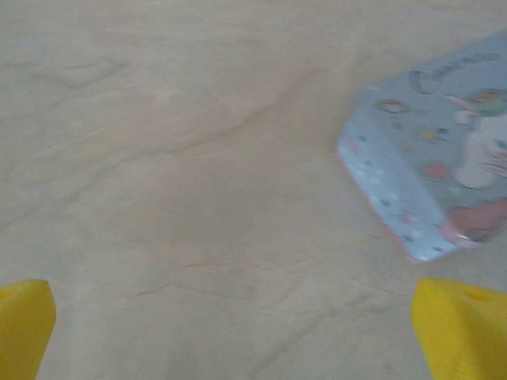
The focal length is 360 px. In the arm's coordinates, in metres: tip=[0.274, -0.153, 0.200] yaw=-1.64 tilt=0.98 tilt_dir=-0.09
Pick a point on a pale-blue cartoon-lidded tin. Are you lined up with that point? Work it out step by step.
Pale-blue cartoon-lidded tin: pixel (430, 145)
Spot straight below the gripper: (223, 342)
Gap right in the image ≈ 0.139 m
Gap up in the image ≈ 0.115 m
Image right, in the arm's axes = (cos(yaw), sin(yaw)) = (cos(-1.64), sin(-1.64)) = (-0.069, -0.998)
Image up, in the arm's axes = (-sin(yaw), cos(yaw)) = (0.998, -0.069)
Move = gap right * image right + gap up * image up = 0.139 * (-0.069, -0.998) + 0.115 * (0.998, -0.069) = (0.105, -0.147) m
Target = tip + move = (0.274, -0.153) + (0.105, -0.147) = (0.379, -0.300) m
Length of the move = sqrt(0.105^2 + (-0.147)^2) = 0.181 m
Lined up (within 0.02 m)? 0.181 >= 0.02, so no
